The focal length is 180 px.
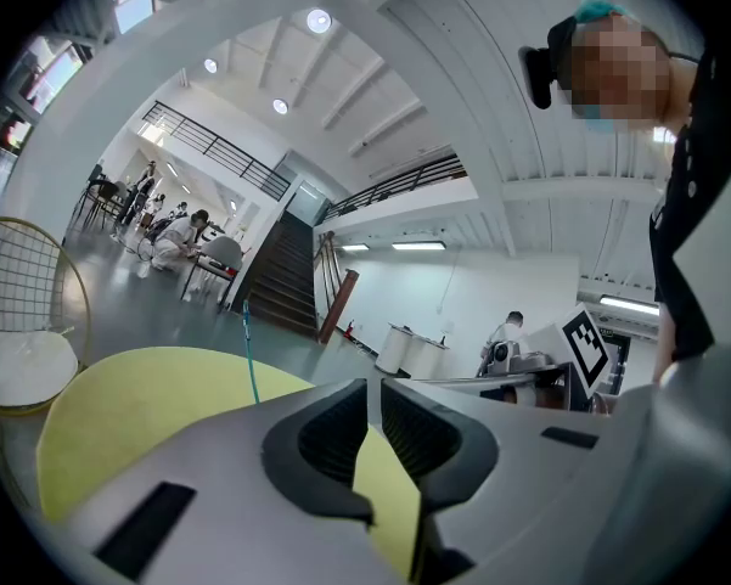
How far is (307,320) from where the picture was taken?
2.82 meters

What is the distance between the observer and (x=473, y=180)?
143.2 cm

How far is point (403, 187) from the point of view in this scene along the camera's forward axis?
3325 mm

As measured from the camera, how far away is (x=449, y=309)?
2.69 meters

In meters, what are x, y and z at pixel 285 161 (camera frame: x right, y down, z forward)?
(-3.132, -5.060, 5.866)

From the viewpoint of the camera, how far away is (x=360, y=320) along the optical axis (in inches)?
161.44

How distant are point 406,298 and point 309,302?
178.3 centimetres

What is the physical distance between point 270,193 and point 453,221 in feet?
18.39

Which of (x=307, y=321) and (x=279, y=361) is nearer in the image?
(x=279, y=361)

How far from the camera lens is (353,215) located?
3.73 metres

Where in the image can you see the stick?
[248,364]

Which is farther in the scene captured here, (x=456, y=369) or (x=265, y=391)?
(x=456, y=369)

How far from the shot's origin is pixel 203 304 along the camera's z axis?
163.5 cm

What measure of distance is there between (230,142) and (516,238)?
7.47 m

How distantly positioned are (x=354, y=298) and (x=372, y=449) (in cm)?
425.8

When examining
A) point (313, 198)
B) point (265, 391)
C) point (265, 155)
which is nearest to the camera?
point (265, 391)

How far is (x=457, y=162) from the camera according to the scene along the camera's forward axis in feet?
7.60

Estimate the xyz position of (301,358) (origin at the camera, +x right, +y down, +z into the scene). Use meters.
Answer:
(-0.685, 0.698, 1.835)
